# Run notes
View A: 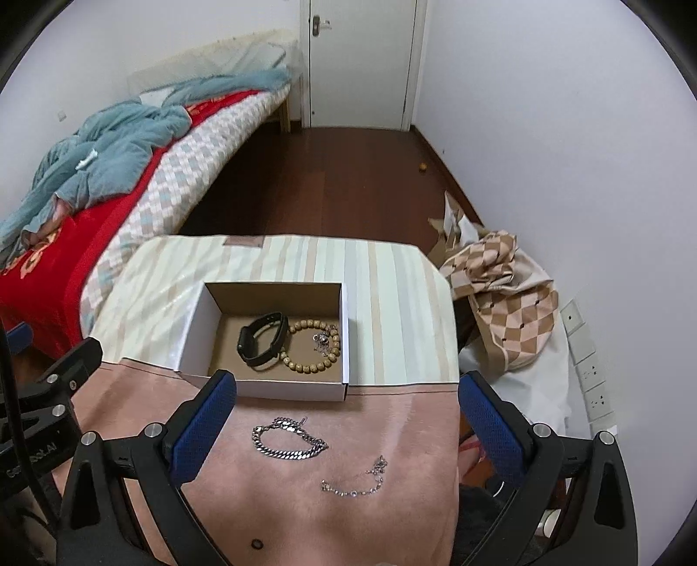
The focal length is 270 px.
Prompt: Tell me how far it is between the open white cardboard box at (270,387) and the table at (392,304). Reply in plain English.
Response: distance from the open white cardboard box at (270,387) to the table at (392,304) is roughly 202 mm

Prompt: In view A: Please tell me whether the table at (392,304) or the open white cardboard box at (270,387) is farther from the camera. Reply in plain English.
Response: Comparing how far the table at (392,304) and the open white cardboard box at (270,387) are from the camera, the farther is the table.

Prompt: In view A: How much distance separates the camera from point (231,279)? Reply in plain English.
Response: The image puts point (231,279) at a depth of 385 mm.

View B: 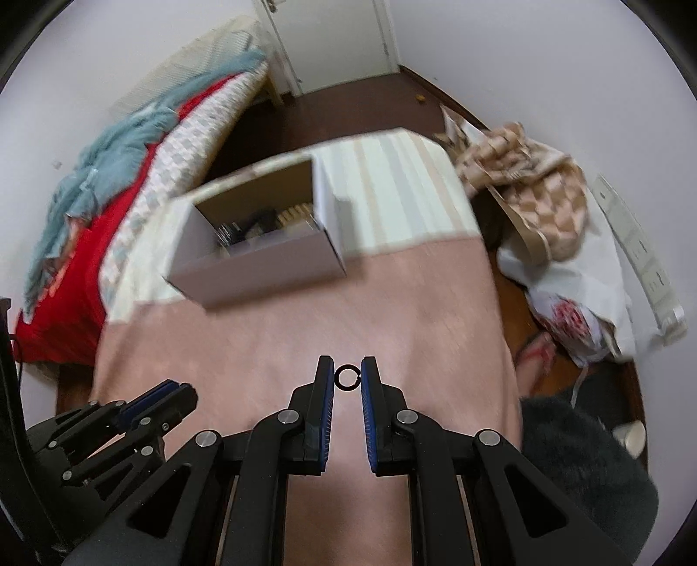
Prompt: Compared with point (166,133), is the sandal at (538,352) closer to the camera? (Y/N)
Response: Y

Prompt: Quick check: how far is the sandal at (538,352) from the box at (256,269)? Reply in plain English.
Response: The sandal at (538,352) and the box at (256,269) are 598 mm apart.

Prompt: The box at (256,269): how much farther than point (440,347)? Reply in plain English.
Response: The depth offset of the box at (256,269) relative to point (440,347) is 36 mm.

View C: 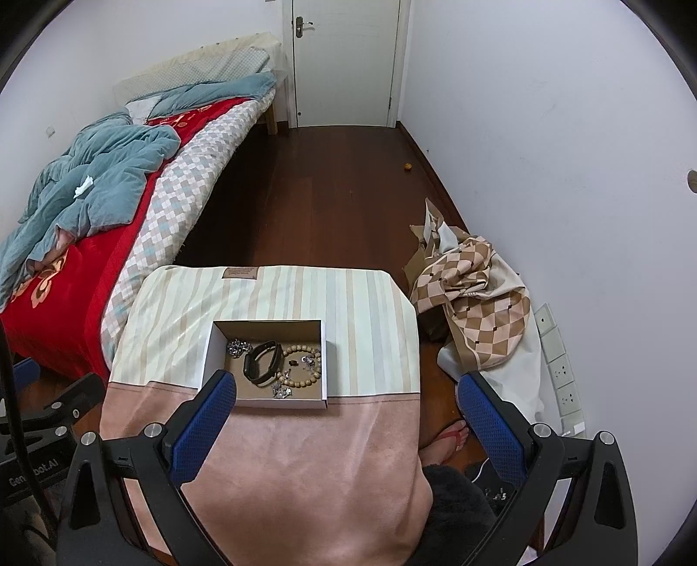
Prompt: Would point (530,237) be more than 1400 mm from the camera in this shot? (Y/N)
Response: N

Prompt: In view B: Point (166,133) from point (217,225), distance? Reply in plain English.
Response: The Euclidean distance from point (166,133) to point (217,225) measures 774 mm.

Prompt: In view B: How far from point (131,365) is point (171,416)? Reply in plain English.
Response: In the real scene, point (171,416) and point (131,365) are separated by 251 mm, point to point.

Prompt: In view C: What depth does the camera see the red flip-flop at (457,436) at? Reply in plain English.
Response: The distance between the camera and the red flip-flop at (457,436) comes out to 674 mm.

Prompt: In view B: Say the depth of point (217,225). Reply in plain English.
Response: Seen from the camera, point (217,225) lies at a depth of 329 mm.

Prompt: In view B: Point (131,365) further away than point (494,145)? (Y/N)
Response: N

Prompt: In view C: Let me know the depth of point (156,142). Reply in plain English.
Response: Point (156,142) appears at a camera distance of 666 mm.

